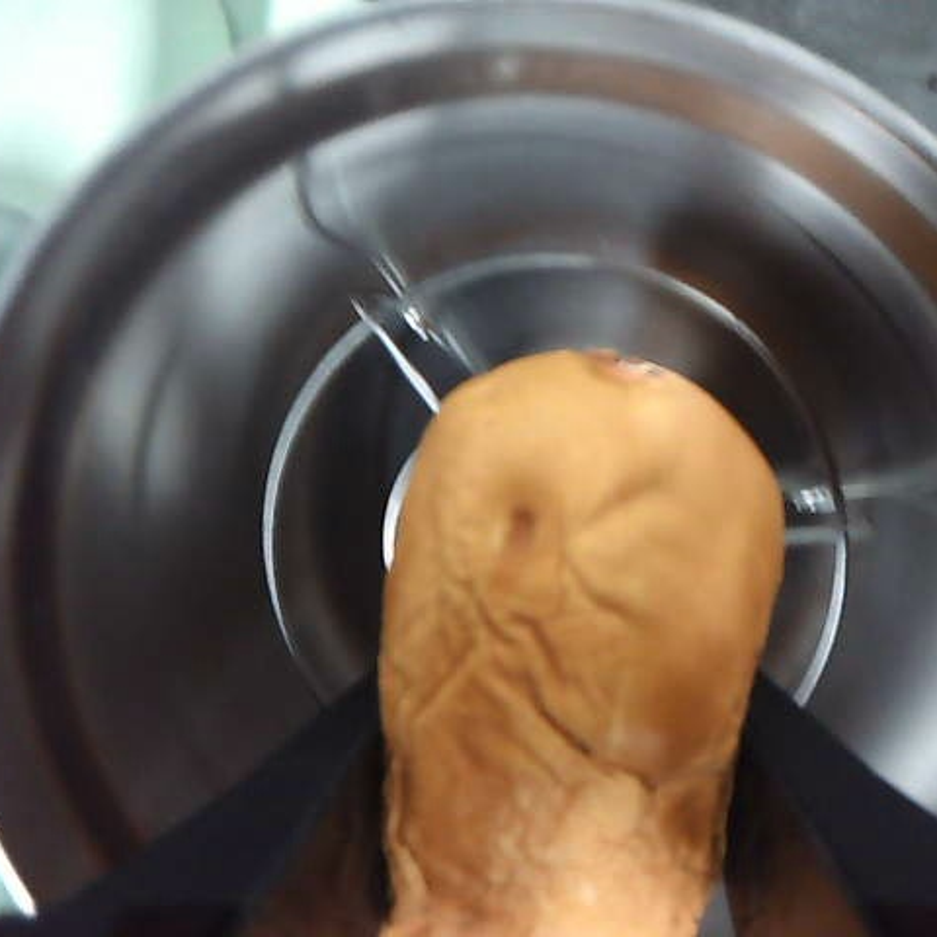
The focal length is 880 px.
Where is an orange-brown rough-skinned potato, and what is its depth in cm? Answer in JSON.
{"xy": [574, 647], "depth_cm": 9.0}
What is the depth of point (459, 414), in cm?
9.8
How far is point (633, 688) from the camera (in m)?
0.089
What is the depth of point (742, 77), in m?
0.122
